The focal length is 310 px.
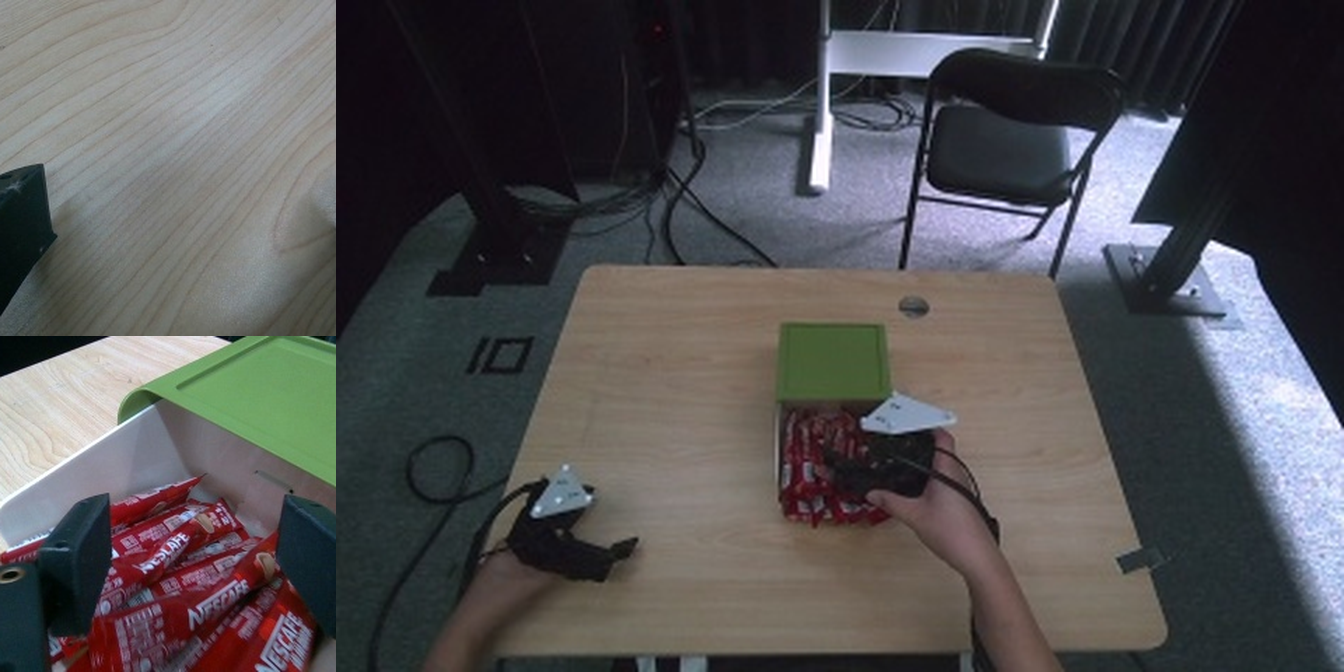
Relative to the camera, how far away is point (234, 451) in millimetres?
188

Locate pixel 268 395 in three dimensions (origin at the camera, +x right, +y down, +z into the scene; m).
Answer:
(0.052, -0.057, 0.159)

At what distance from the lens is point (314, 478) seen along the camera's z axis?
11.9 centimetres

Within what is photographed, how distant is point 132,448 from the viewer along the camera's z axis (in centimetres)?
17.2

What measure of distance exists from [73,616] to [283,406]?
0.451 feet

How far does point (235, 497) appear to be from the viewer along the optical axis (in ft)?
0.692

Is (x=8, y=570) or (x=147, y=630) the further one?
(x=147, y=630)

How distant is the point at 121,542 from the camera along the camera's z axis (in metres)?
0.158

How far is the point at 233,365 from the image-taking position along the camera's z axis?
0.181 meters

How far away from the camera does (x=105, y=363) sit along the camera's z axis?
1.494 feet

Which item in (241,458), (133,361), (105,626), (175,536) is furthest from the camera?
(133,361)

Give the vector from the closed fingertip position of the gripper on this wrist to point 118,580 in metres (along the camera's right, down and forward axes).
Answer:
(-0.028, 0.025, 0.014)

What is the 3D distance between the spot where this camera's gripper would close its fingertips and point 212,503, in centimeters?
11.6

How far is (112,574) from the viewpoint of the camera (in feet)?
0.418

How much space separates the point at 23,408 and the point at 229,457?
0.299m

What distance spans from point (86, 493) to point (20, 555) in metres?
0.050

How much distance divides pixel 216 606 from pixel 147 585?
3.2cm

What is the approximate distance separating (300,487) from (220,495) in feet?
0.199

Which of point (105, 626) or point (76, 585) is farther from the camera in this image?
point (105, 626)

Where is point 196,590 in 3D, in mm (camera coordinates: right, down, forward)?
(12, 38, 133)

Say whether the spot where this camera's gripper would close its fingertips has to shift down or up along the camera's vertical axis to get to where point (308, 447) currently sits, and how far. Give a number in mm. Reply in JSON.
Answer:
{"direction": "up", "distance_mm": 31}

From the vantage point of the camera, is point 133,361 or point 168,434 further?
point 133,361

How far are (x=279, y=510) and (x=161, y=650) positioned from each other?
117 mm

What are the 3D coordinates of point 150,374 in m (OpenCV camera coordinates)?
(-0.025, -0.185, 0.433)

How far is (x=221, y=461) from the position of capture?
200 millimetres

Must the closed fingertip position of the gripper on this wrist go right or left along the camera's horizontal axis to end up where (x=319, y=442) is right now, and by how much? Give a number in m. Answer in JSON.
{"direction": "right", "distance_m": 0.059}

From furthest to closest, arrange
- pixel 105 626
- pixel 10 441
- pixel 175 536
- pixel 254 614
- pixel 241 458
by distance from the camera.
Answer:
pixel 10 441 → pixel 241 458 → pixel 175 536 → pixel 254 614 → pixel 105 626
